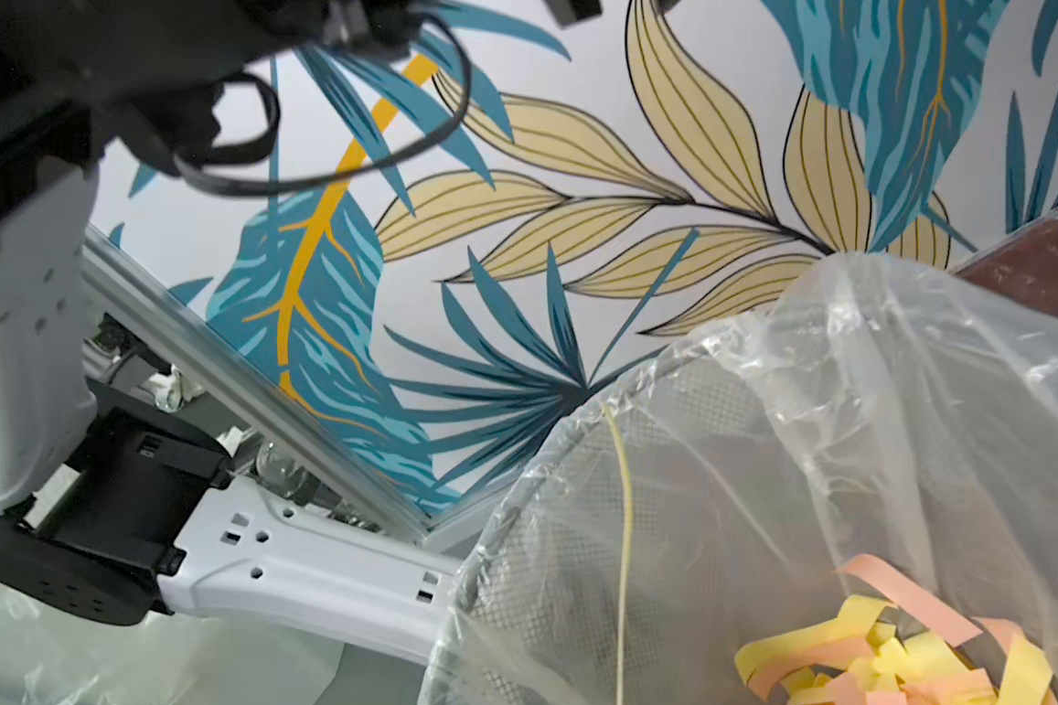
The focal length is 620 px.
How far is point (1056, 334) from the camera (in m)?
0.170
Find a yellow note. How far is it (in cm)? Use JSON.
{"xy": [1027, 678], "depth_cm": 28.5}
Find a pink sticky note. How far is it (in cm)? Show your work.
Location: (875, 571)
Edge pixels: (850, 559), (970, 638)
Size in the image = √((970 − 850)² + (638 − 559)²) = 144 px
Real size ≈ 6.8 cm
Distance = focal length × real size ÷ size in the image = 620 × 6.8 ÷ 144 = 29.3 cm
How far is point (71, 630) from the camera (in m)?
0.474
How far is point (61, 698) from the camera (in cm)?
47.3
